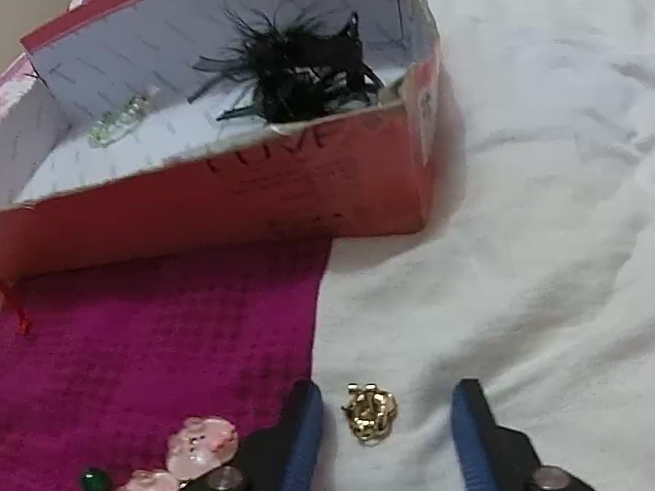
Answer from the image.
Can you estimate how far the box at x=39, y=199 is from the small charm at x=372, y=411? Answer in inches. No need to be exact. Reply in plain English. Measured point to point, the small charm at x=372, y=411 and the box at x=39, y=199 are 6 inches apart.
